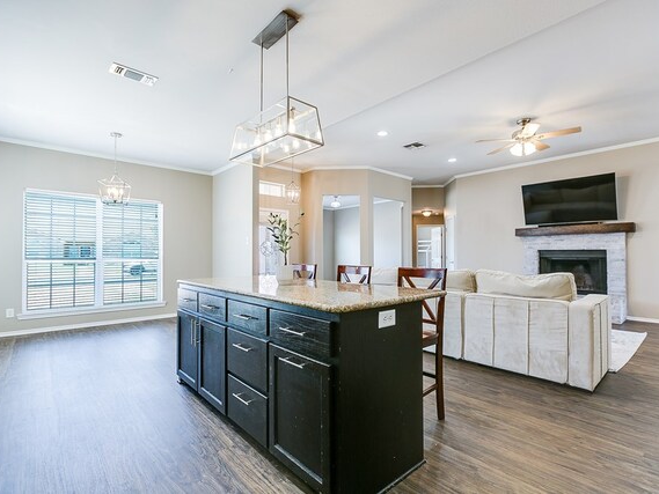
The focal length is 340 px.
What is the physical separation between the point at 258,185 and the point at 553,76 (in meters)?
4.36

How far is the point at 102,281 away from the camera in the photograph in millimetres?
5736

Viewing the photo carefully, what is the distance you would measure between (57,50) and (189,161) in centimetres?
338

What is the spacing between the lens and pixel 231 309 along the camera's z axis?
2.28m

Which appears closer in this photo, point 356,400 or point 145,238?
point 356,400

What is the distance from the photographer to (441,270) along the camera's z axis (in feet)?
8.52

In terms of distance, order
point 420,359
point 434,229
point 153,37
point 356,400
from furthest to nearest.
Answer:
point 434,229
point 153,37
point 420,359
point 356,400

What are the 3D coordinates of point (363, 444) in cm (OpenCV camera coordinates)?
(16, 92, 157)

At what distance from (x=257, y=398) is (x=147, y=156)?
5.30m

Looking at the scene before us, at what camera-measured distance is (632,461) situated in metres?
1.84

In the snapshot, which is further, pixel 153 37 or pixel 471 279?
pixel 471 279

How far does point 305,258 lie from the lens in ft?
22.4

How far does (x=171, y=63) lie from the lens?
296 centimetres

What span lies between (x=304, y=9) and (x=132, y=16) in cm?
119

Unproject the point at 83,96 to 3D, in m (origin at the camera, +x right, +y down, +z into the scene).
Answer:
(-2.57, -1.58, 3.62)

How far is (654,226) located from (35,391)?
8.21m

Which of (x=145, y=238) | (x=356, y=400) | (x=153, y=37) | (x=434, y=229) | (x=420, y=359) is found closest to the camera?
(x=356, y=400)

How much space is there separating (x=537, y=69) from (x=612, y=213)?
3831 millimetres

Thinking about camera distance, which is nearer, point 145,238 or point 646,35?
point 646,35

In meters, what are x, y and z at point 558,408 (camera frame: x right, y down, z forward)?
(1.71, 1.21, 2.49)

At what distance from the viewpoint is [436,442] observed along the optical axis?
208 cm

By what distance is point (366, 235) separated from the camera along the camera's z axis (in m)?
6.66

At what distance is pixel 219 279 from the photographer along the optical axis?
3094 millimetres
